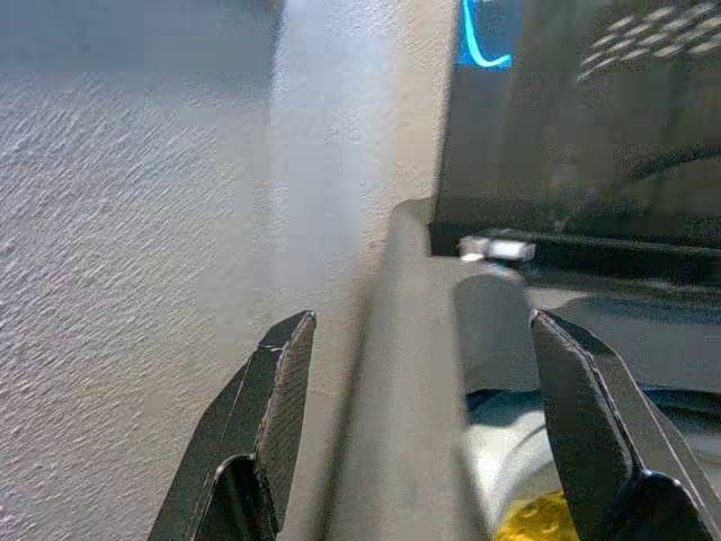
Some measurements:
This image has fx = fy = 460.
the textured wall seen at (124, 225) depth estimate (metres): 0.231
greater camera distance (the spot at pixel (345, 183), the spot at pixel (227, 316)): spot at pixel (345, 183)
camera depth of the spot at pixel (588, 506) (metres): 0.078
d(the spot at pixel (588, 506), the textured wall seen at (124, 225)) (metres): 0.230
